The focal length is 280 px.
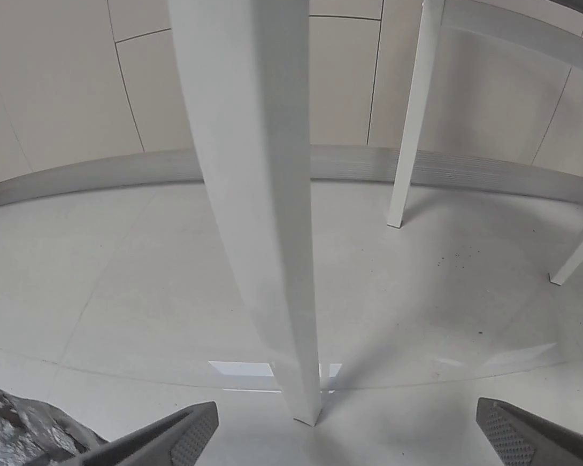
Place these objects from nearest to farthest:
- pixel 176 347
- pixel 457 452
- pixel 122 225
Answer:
pixel 457 452
pixel 176 347
pixel 122 225

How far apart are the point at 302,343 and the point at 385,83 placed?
1.485ft

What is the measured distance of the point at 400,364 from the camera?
0.981 ft

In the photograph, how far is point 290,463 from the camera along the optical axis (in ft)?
0.75

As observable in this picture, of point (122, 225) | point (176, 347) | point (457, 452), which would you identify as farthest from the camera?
point (122, 225)

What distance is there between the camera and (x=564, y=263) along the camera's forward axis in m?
0.33

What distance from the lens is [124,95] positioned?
1.574 ft

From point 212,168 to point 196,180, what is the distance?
24.89 inches

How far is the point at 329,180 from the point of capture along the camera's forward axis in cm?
62.8

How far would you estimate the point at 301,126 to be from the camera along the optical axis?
0.249 ft

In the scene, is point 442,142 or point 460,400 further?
point 442,142

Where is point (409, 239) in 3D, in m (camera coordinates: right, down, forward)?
(0.210, 0.009, 0.466)

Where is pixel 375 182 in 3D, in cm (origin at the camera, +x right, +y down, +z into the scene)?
(18.9, -11.9, 61.3)

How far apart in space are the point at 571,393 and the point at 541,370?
6.0cm

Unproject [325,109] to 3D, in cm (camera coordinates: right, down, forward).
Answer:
(5.6, -22.0, 47.7)

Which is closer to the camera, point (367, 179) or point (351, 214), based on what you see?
point (351, 214)

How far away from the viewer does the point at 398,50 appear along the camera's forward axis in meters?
0.39

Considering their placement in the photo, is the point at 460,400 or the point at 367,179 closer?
the point at 460,400

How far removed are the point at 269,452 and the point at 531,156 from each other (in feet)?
2.30

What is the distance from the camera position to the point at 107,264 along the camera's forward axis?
47.8 cm

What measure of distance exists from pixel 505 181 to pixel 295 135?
709 mm

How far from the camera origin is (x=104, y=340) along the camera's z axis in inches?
14.14

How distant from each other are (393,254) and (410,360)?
0.19 metres
